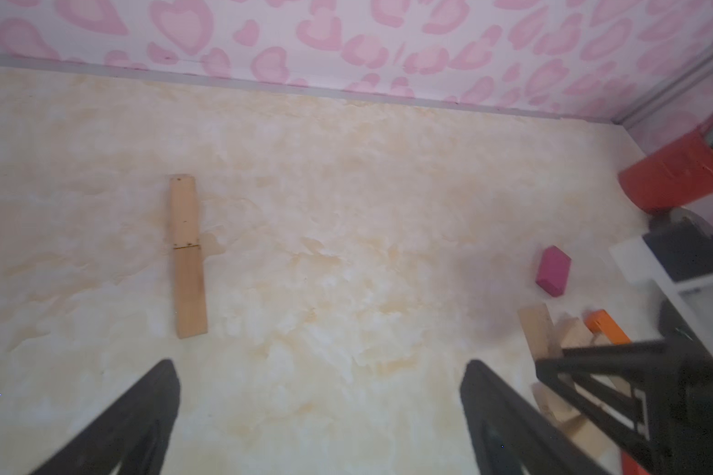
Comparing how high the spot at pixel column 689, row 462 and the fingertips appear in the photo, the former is lower.
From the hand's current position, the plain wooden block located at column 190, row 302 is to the left.
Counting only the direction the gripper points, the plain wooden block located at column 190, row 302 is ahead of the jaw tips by 14.4 cm.
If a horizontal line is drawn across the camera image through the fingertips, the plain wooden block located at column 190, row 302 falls above it.
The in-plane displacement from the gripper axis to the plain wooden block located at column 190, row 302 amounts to 11.6 cm left and 11.2 cm down.
